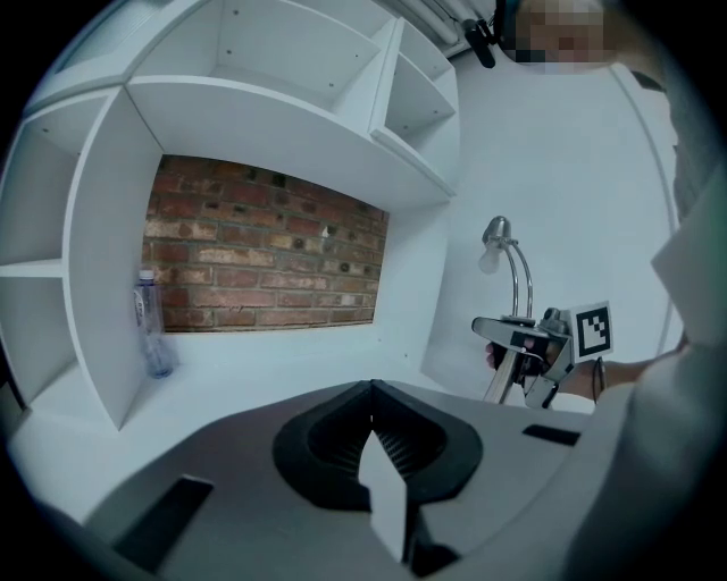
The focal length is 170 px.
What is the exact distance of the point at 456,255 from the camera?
710 mm

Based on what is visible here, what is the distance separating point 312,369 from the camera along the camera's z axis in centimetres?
44.2

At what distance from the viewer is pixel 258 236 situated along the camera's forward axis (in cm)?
42.3

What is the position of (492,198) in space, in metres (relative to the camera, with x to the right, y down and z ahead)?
(0.534, -0.393, 0.563)

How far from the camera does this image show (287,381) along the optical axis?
37.8 cm

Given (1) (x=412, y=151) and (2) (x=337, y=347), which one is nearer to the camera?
(1) (x=412, y=151)

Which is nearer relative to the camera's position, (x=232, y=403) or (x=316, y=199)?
(x=232, y=403)

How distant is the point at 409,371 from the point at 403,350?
0.232 ft

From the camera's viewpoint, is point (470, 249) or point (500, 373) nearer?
point (500, 373)

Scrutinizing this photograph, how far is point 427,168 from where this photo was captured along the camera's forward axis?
0.30m

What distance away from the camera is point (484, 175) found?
575mm

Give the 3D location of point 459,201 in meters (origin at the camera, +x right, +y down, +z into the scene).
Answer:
(0.442, -0.423, 0.682)

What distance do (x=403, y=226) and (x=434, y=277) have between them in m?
0.21

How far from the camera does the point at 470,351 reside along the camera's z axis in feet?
2.10

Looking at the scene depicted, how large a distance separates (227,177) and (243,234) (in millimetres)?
166

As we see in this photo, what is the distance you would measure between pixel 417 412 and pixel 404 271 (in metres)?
0.50

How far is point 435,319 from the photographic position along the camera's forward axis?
2.588ft
